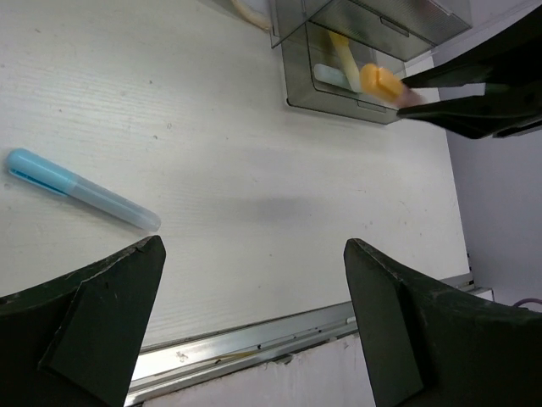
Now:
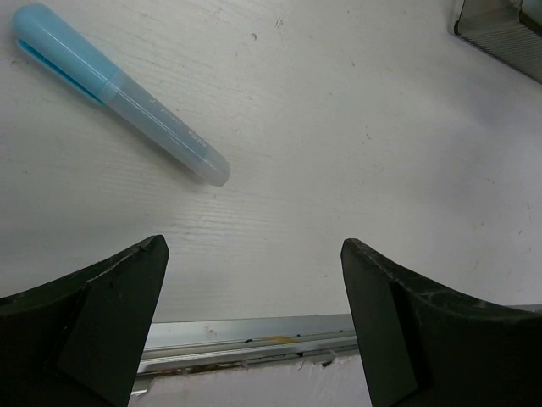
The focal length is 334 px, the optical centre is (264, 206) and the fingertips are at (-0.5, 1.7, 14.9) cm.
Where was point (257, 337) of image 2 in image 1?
[224, 355]
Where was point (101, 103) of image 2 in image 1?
[65, 194]
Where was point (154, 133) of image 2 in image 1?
[104, 205]
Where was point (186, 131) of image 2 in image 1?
[125, 200]
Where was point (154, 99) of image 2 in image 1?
[99, 186]
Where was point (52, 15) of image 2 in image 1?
[29, 152]
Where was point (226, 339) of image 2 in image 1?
[198, 360]
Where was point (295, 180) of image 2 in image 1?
[210, 220]
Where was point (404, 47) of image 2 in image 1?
[258, 121]
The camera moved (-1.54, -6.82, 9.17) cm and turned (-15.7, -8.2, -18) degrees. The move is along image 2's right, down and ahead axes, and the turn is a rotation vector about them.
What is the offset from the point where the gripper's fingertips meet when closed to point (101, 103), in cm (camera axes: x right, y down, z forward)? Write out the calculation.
Match in image 1: (65, 194)
Lens distortion: small
Corrected for the turn = (65, 194) rotated by (15.7, 8.2, 18) degrees = (140, 49)
Parallax in y = 49 - 103 = -54 px
Pixels from centre = 49 - 206 = -157 px
Depth = (focal length * move down - pixels from centre * move ahead) / parallax = (334 * (-6.82) - (-157) * 9.17) / (-54) = (-2277.88 - (-1439.69)) / (-54) = -838.19 / (-54) = 15.5 cm
Right of the camera = (x - centre x) * depth / focal length = (101 - 264) * 15.5 / 334 = -7.6 cm
Down from the camera = (y - centre y) * depth / focal length = (103 - 206) * 15.5 / 334 = -4.8 cm
From the fingertips = (right, down, depth) - fingertips = (-7.6, -4.8, 15.5) - (-0.5, 1.7, 14.9) = (-7.1, -6.5, 0.6) cm
Between the fingers? no
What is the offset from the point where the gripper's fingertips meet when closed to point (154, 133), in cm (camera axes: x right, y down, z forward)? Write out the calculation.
Match in image 1: (104, 205)
Lens distortion: small
Corrected for the turn = (104, 205) rotated by (15.7, 8.2, 18) degrees = (174, 72)
Parallax in y = 72 - 133 = -61 px
Pixels from centre = 72 - 206 = -134 px
Depth = (focal length * move down - pixels from centre * move ahead) / parallax = (334 * (-6.82) - (-134) * 9.17) / (-61) = (-2277.88 - (-1228.78)) / (-61) = -1049.1 / (-61) = 17.2 cm
Right of the camera = (x - centre x) * depth / focal length = (154 - 264) * 17.2 / 334 = -5.7 cm
Down from the camera = (y - centre y) * depth / focal length = (133 - 206) * 17.2 / 334 = -3.8 cm
From the fingertips = (right, down, depth) - fingertips = (-5.7, -3.8, 17.2) - (-0.5, 1.7, 14.9) = (-5.2, -5.5, 2.3) cm
Between the fingers? no
